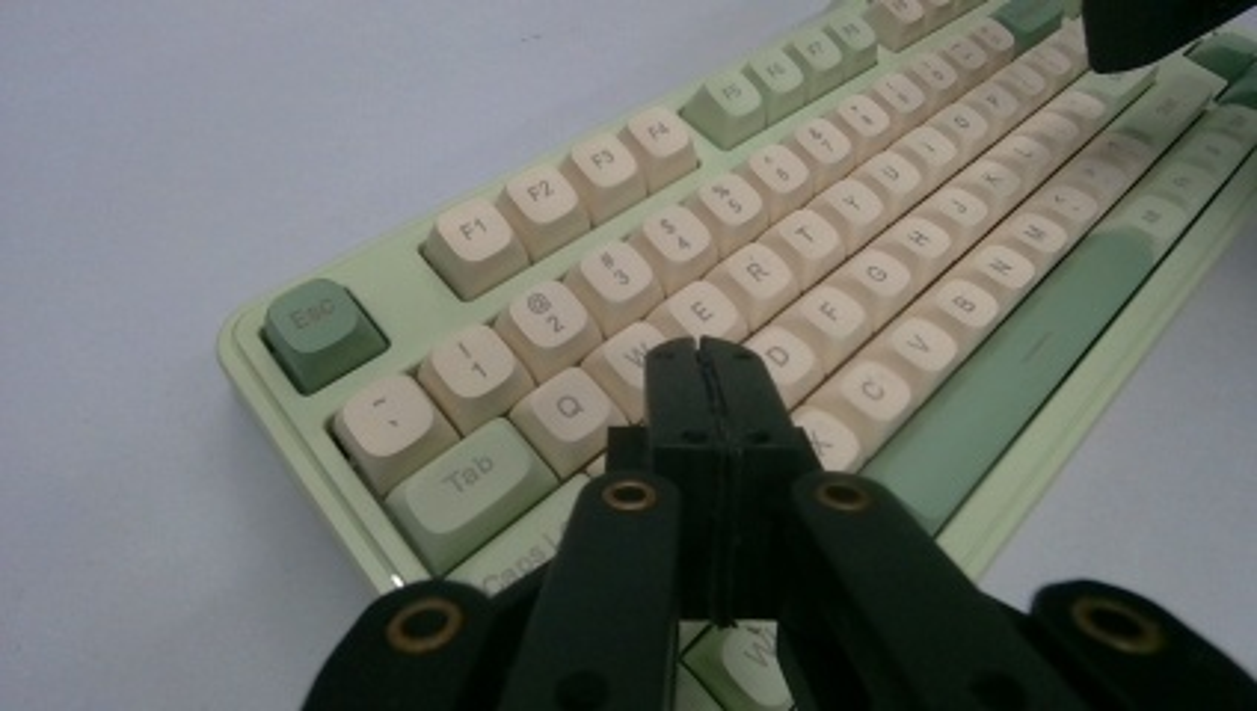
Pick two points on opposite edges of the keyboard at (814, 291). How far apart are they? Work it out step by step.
Actual size ~ 24.5 cm
Endpoints: (233, 317), (1199, 275)
Size in pixels = sqrt((1199 - 233)**2 + (317 - 275)**2) = 967 px
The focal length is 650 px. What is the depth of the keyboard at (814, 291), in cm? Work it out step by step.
Depth = focal length * actual size / size in pixels = 650 * 24.5 / 967 = 16.5 cm
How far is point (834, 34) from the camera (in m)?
0.201
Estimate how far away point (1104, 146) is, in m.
0.195
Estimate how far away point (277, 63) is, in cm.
23.3
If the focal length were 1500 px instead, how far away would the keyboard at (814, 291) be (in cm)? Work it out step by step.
Depth = focal length * actual size / size in pixels = 1500 * 24.5 / 967 = 38.0 cm
